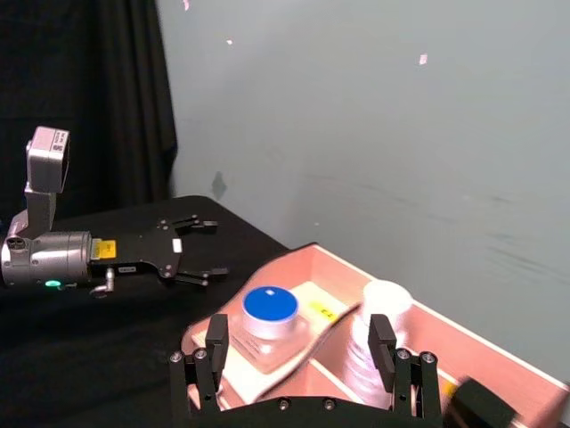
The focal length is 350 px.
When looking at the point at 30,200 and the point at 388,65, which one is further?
the point at 388,65

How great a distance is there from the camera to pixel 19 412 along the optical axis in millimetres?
358

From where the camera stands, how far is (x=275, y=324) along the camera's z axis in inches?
12.18

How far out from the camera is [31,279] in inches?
13.90

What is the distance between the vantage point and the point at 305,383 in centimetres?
31.8

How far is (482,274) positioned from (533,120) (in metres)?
0.18

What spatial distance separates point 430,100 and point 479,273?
223mm

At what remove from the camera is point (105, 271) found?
38.2 cm

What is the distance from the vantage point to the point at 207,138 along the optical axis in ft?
2.87

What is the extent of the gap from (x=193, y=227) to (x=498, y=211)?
36.7 cm

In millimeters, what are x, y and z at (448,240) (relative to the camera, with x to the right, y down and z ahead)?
(215, 34, 453)

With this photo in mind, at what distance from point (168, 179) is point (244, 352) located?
2.816 feet

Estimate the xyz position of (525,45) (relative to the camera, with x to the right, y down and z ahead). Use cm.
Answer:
(24.2, -16.8, 34.6)

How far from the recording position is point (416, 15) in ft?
1.38

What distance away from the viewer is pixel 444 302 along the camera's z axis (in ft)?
1.57

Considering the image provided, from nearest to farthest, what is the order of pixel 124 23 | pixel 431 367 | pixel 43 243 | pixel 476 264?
pixel 431 367 < pixel 43 243 < pixel 476 264 < pixel 124 23

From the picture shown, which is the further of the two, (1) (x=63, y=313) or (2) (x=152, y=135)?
(2) (x=152, y=135)

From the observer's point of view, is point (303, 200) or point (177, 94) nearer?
point (303, 200)

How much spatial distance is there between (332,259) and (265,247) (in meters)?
0.30

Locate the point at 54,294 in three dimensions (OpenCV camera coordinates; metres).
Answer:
(-0.345, 0.122, 0.525)

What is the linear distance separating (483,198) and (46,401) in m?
0.53

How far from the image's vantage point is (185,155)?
98.3cm

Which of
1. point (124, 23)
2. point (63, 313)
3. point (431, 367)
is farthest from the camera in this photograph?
point (124, 23)
